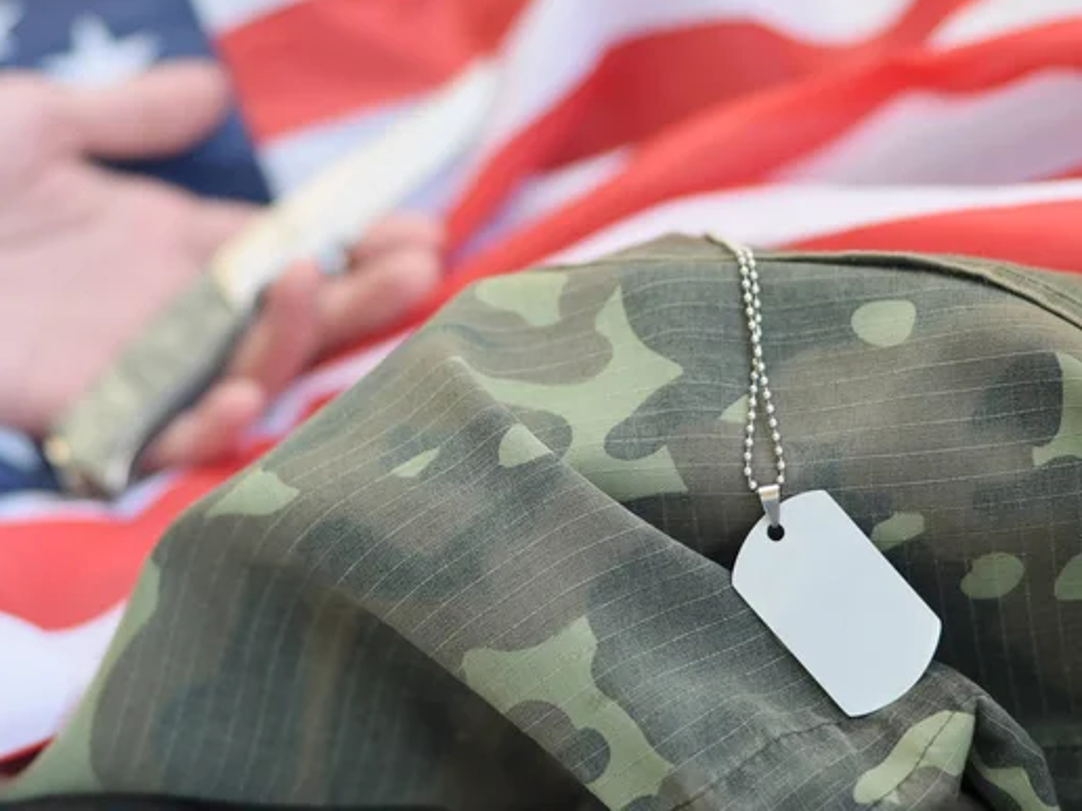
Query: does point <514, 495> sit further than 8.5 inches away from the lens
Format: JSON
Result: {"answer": true}
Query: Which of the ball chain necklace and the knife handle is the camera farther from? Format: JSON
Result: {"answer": "knife handle"}
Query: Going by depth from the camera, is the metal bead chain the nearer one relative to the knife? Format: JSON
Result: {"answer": true}
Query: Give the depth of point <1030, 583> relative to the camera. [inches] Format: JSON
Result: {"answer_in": 17}
